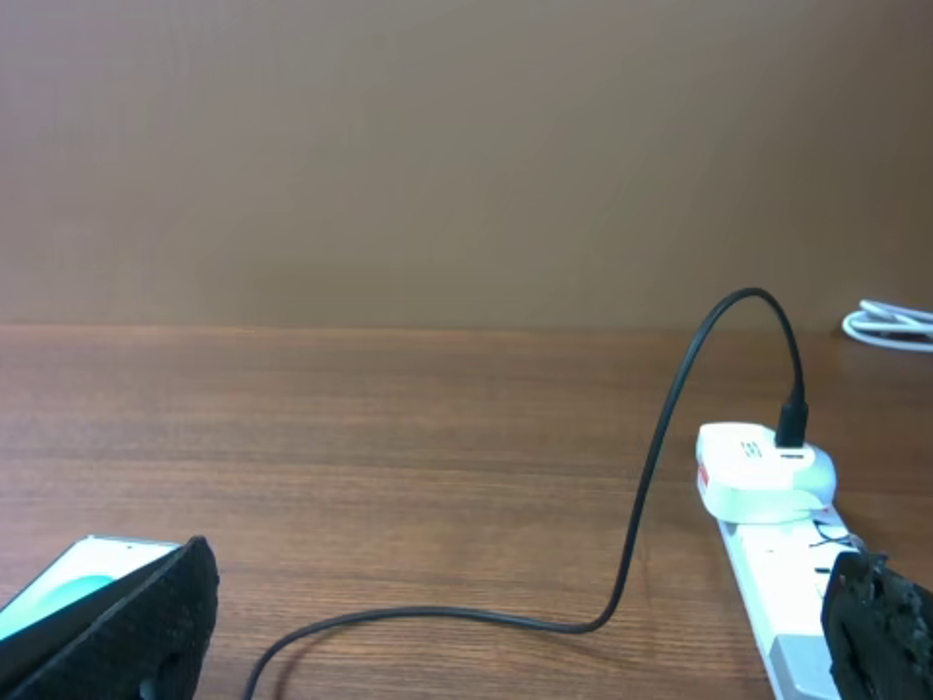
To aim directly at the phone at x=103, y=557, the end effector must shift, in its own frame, down.
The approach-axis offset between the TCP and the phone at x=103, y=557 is 192 millimeters.
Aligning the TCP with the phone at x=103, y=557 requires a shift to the left.
